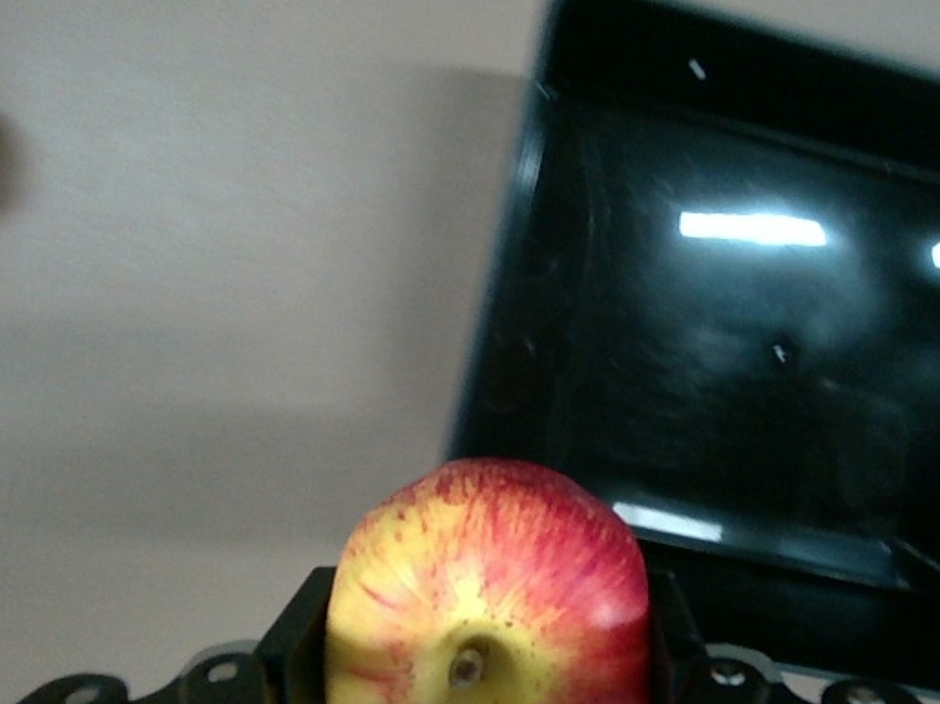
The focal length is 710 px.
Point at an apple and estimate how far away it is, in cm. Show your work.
Pixel: (488, 628)
Edges: (327, 622), (647, 622)
Size in pixels = 647 - 327 = 320 px
Real size ~ 6.0 cm
Depth = focal length * real size / size in pixels = 710 * 6.0 / 320 = 13.3 cm
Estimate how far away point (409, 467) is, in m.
0.369
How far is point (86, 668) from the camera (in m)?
0.372
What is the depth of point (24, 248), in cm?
34.4
